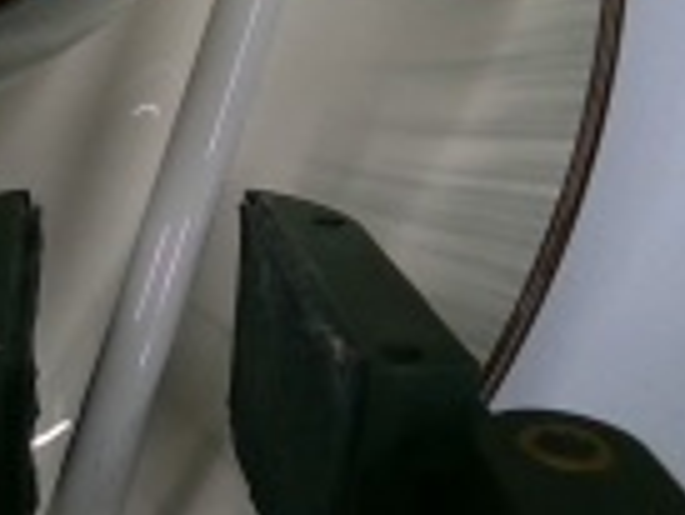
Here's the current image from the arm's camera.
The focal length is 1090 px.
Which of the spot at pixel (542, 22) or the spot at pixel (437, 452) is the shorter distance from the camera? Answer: Pretty sure it's the spot at pixel (437, 452).
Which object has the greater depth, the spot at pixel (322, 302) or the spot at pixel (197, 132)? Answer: The farther one is the spot at pixel (197, 132).
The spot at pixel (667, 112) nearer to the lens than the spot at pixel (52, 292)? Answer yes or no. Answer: no
